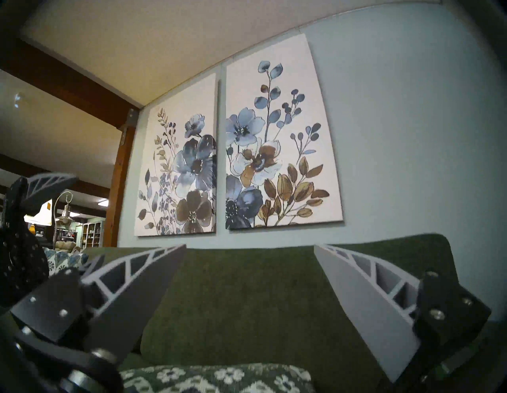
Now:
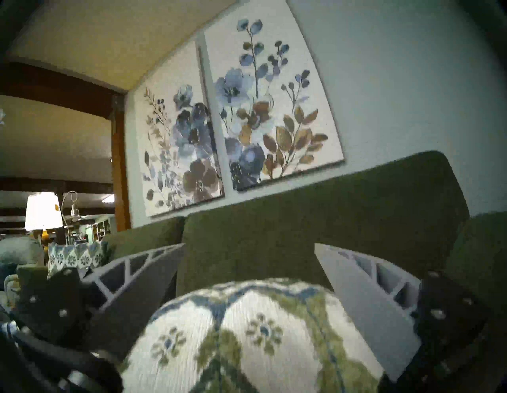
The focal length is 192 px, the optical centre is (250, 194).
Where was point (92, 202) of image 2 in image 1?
[87, 203]
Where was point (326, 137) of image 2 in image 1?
[327, 194]
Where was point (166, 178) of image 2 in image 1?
[161, 201]
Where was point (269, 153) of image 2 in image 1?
[267, 199]
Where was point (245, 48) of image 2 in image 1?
[262, 90]
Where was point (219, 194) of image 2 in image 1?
[210, 230]
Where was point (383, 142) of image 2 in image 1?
[385, 209]
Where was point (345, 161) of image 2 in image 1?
[343, 223]
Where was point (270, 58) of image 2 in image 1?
[284, 105]
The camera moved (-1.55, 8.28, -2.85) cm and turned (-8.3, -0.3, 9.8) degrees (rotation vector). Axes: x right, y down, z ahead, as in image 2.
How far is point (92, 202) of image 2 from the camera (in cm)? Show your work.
In image 1: (87, 203)
Lens distortion: too large to triangulate
Depth ≈ 522.7 cm
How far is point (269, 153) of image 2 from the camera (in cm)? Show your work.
In image 1: (267, 199)
Lens distortion: small
With the camera's turn undone = (267, 199) rotated by (8.3, 0.3, -9.8) degrees = (266, 168)
Shift in y = 168 − 153 = 15 px
Pixels from centre = 168 − 194 = -26 px
Depth = (focal length × move down − pixels from centre × move ahead) / shift = (192 × 8.28 − (-26) × (-2.85)) / 15 = (1589.76 − 74.1) / 15 = 1515.66 / 15 = 101.0 cm
